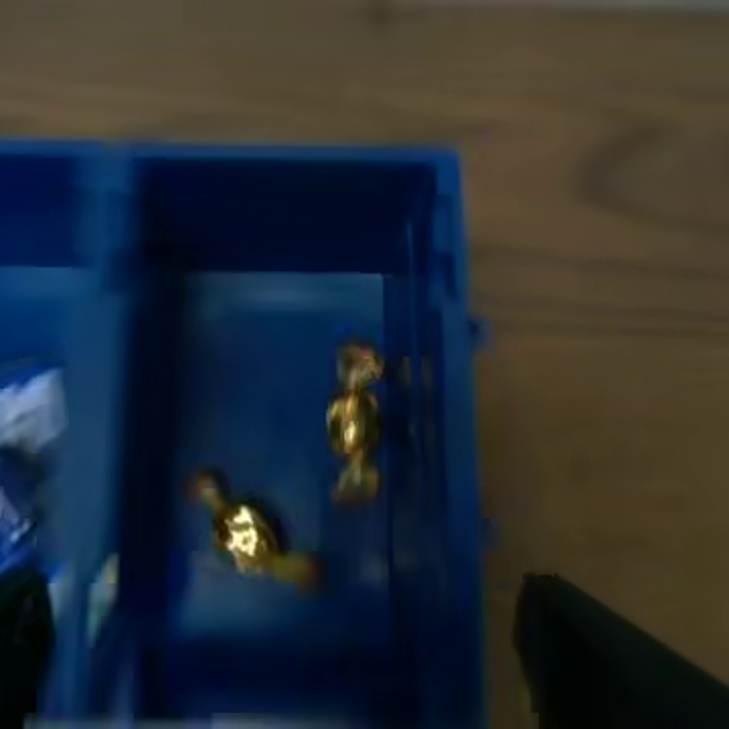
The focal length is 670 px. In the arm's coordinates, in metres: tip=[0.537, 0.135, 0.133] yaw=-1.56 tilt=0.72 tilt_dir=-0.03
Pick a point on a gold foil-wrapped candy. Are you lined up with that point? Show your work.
Gold foil-wrapped candy: at (244, 529)
Going straight down, the gripper lands at: (280, 546)
Error right in the picture ≈ -0.013 m
Error up in the picture ≈ 0.005 m
Picture right, in the arm's axes = (cos(yaw), sin(yaw)) = (cos(-1.56), sin(-1.56)) = (0.011, -1.000)
Picture up, in the arm's axes = (-sin(yaw), cos(yaw)) = (1.000, 0.011)
Move = error right × picture right + error up × picture up = -0.013 × (0.011, -1.000) + 0.005 × (1.000, 0.011) = (0.005, 0.013) m
Goal = tip + move = (0.537, 0.135) + (0.005, 0.013) = (0.542, 0.148) m
Length of the move = √(0.005² + 0.013²) = 0.014 m
Lined up (within 0.02 m)? 0.014 < 0.02, so yes
